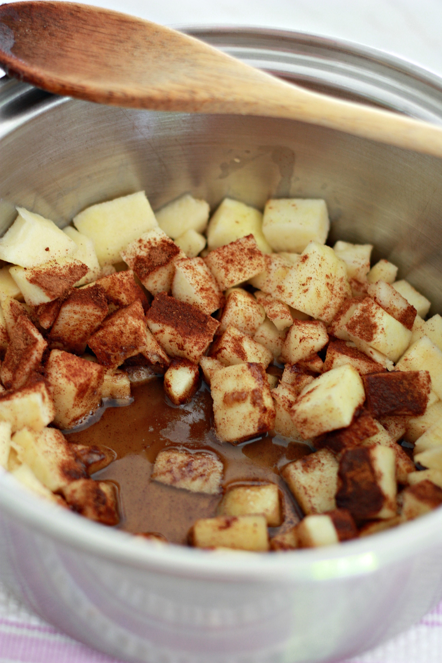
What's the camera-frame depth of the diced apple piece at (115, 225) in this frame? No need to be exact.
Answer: 29 centimetres.
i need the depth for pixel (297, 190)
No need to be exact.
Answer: 30 centimetres.
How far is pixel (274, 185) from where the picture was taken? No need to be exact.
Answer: 30 centimetres.
